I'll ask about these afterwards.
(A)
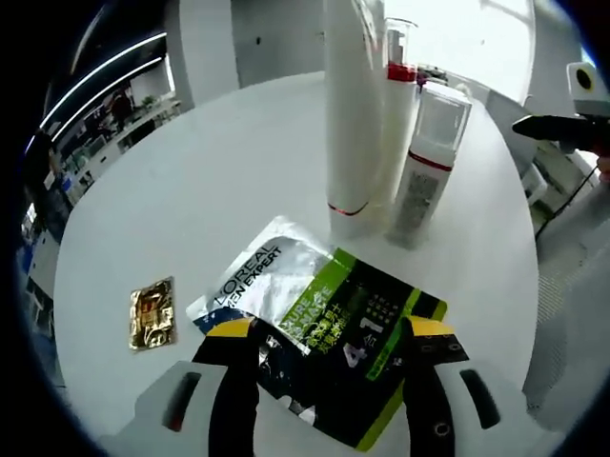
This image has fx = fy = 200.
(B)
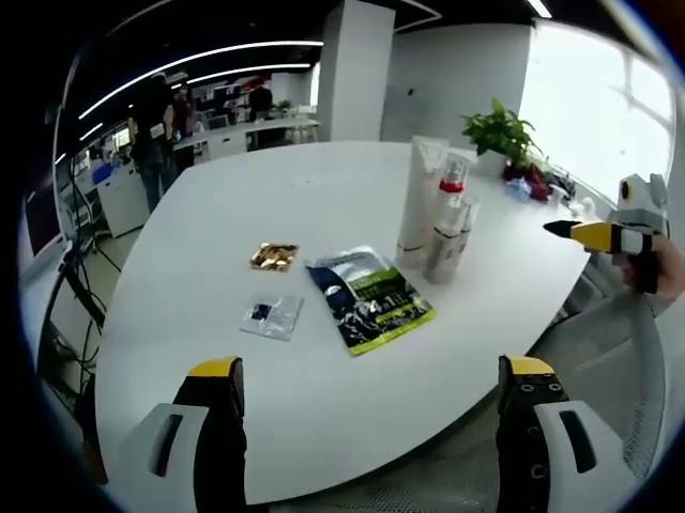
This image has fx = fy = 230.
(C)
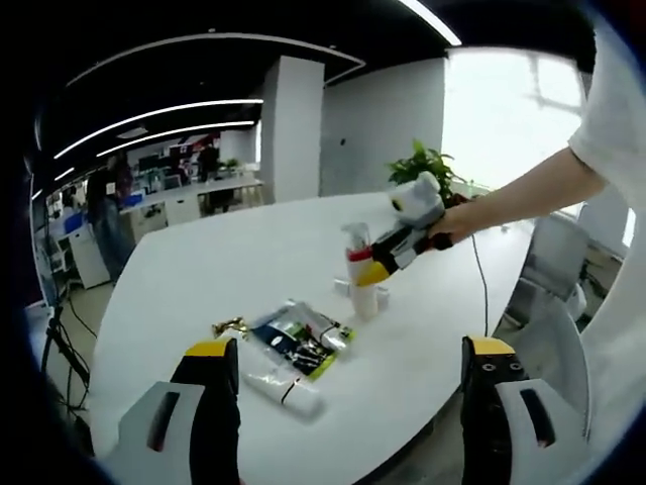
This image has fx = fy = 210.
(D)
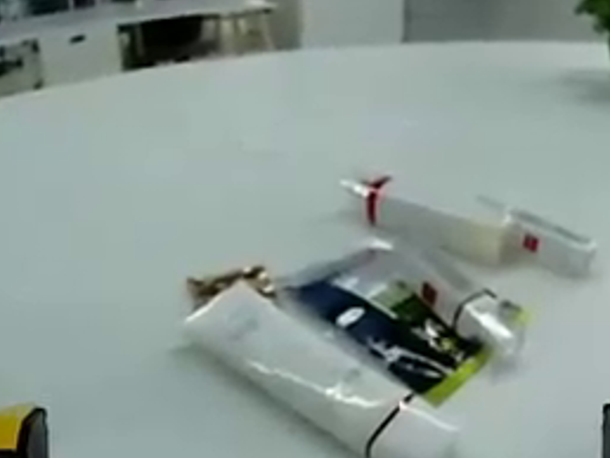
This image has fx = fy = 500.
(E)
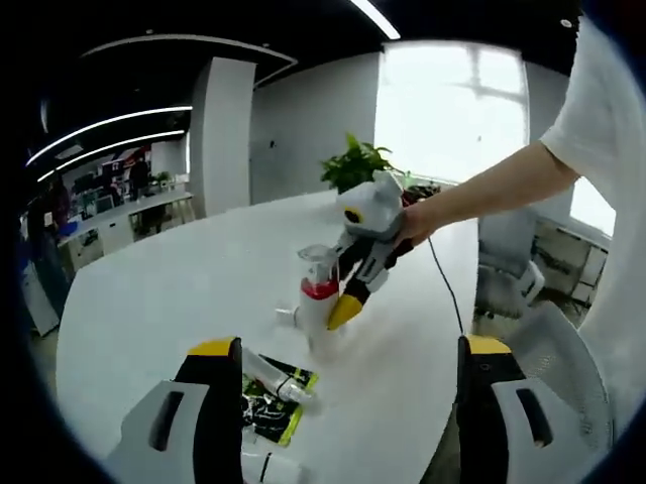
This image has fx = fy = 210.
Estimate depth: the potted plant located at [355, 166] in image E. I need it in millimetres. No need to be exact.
944 mm.
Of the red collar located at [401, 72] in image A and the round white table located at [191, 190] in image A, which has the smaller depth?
The red collar.
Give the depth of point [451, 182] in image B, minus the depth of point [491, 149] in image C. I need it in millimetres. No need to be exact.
-1370 mm.
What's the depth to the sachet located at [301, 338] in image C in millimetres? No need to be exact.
320 mm.
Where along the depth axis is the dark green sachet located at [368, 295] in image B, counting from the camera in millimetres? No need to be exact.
282 mm.
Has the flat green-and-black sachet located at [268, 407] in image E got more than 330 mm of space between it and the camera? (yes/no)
No.
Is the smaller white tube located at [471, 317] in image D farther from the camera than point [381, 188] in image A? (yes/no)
Yes.
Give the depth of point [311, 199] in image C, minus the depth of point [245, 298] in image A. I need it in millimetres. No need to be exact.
1177 mm.
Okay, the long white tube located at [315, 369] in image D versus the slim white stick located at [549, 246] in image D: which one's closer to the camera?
The long white tube.
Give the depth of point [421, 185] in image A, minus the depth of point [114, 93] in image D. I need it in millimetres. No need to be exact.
-809 mm.
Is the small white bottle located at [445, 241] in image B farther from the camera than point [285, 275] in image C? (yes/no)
No.
